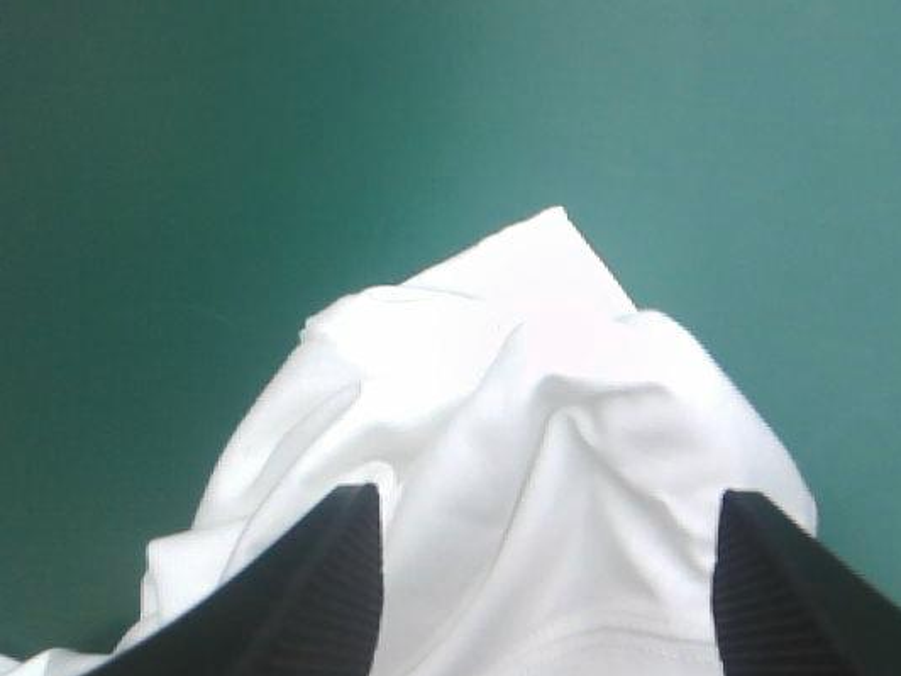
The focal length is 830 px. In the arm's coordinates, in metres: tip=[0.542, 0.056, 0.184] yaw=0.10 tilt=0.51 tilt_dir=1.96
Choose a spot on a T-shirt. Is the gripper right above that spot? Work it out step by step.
T-shirt: at (525, 415)
Spot straight below the gripper: (584, 511)
Offset right in the picture ≈ -0.010 m
Offset up in the picture ≈ 0.020 m
Picture right, in the arm's axes = (cos(yaw), sin(yaw)) = (cos(0.10), sin(0.10)) = (0.995, 0.100)
Picture up, in the arm's axes = (-sin(yaw), cos(yaw)) = (-0.100, 0.995)
Move = offset right × picture right + offset up × picture up = -0.010 × (0.995, 0.100) + 0.020 × (-0.100, 0.995) = (-0.012, 0.019) m
Goal = tip + move = (0.542, 0.056) + (-0.012, 0.019) = (0.530, 0.075) m
Distance to move = √((-0.012)² + 0.019²) = 0.022 m
Lined up (within 0.02 m)? 0.022 ≥ 0.02, so no
